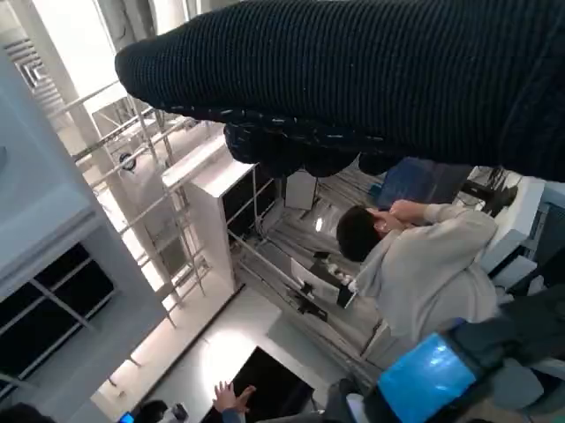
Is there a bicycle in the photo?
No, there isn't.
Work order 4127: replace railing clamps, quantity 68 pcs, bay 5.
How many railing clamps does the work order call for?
The work order calls for 68 railing clamps.
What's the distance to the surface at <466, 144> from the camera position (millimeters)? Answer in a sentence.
The surface at <466, 144> has a depth from the camera of 62 mm.
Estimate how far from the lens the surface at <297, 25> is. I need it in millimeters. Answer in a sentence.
In this image, the depth of the surface at <297, 25> is roughly 66 mm.
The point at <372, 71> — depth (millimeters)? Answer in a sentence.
The point at <372, 71> is at a depth of 63 mm.
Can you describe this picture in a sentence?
A tilted view of an indoor workspace shows a dark-haired person in a light top near cluttered equipment, with white railings to the left and a large dark ribbed object across the top.
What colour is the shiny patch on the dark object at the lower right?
Bright blue.
